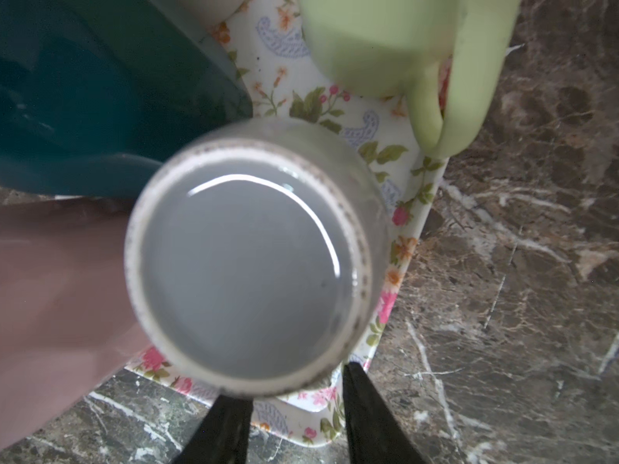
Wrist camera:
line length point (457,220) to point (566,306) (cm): 7.4
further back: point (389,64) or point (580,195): point (580,195)
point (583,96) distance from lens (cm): 13.2
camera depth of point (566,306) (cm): 14.9
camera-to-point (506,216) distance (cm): 14.5
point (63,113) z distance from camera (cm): 5.9
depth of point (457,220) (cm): 14.8
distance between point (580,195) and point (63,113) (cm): 21.4
